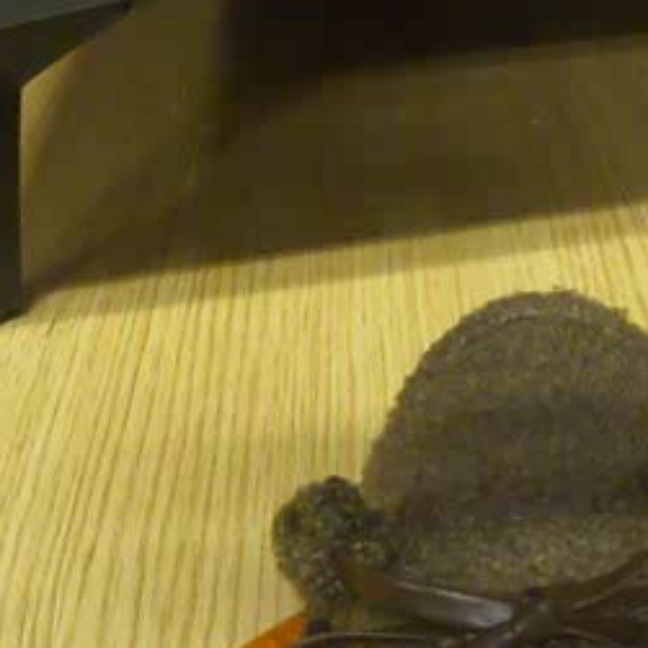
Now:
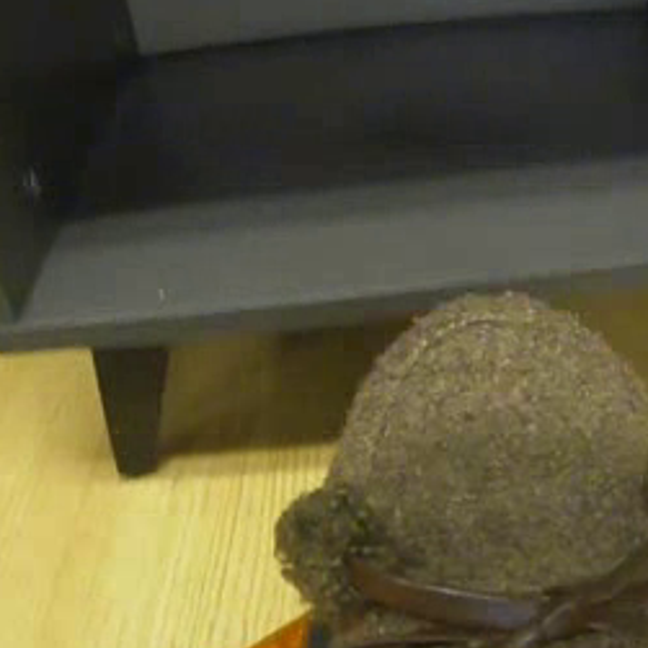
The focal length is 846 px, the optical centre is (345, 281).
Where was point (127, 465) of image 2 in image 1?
out of view
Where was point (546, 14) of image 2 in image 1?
out of view
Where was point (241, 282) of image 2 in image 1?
out of view
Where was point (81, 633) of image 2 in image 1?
out of view
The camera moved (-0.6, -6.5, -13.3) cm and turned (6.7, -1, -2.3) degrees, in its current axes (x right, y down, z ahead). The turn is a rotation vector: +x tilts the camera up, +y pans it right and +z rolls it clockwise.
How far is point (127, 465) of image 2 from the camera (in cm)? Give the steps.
In image 1: out of view, so can't triangulate
Depth by eye ≈ 36.9 cm
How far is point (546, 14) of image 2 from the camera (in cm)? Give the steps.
In image 1: out of view, so can't triangulate
Depth by eye ≈ 50.7 cm
